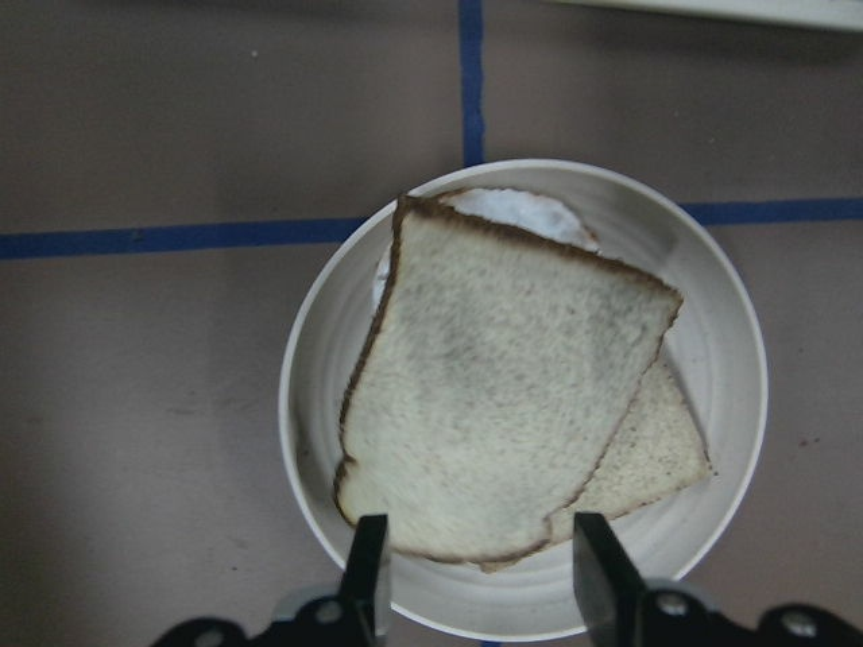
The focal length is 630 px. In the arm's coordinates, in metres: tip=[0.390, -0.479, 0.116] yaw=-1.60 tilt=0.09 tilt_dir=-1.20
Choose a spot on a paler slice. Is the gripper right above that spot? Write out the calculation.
Paler slice: at (662, 465)
Going straight down, the gripper lands at: (447, 457)
Error right in the image: about 0.091 m
Error up in the image: about -0.011 m
Image right, in the arm's axes = (cos(yaw), sin(yaw)) = (cos(-1.60), sin(-1.60)) = (-0.029, -1.000)
Image up, in the arm's axes = (-sin(yaw), cos(yaw)) = (1.000, -0.029)
Move = error right * image right + error up * image up = 0.091 * (-0.029, -1.000) + (-0.011) * (1.000, -0.029) = (-0.014, -0.091) m
Target = tip + move = (0.390, -0.479) + (-0.014, -0.091) = (0.376, -0.570) m
Length of the move = sqrt((-0.014)^2 + (-0.091)^2) = 0.092 m
Lined up (within 0.02 m)? 0.092 >= 0.02, so no
